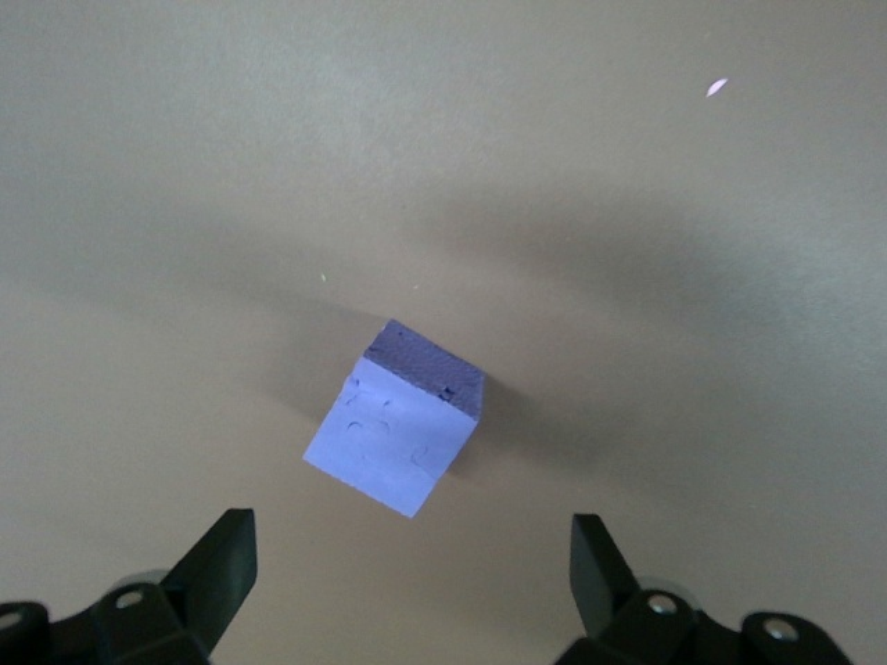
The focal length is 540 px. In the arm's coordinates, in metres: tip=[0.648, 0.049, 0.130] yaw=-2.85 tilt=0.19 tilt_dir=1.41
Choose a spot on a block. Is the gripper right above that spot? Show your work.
Block: at (405, 414)
Going straight down, the gripper lands at: (438, 435)
Offset right in the picture: about -0.014 m
Offset up in the picture: about 0.009 m
Picture right, in the arm's axes = (cos(yaw), sin(yaw)) = (cos(-2.85), sin(-2.85)) = (-0.958, -0.287)
Picture up, in the arm's axes = (-sin(yaw), cos(yaw)) = (0.287, -0.958)
Move = offset right * picture right + offset up * picture up = -0.014 * (-0.958, -0.287) + 0.009 * (0.287, -0.958) = (0.016, -0.005) m
Target = tip + move = (0.648, 0.049) + (0.016, -0.005) = (0.664, 0.044) m
Distance to move = sqrt(0.016^2 + (-0.005)^2) = 0.017 m
Lined up (within 0.02 m)? 0.017 < 0.02, so yes
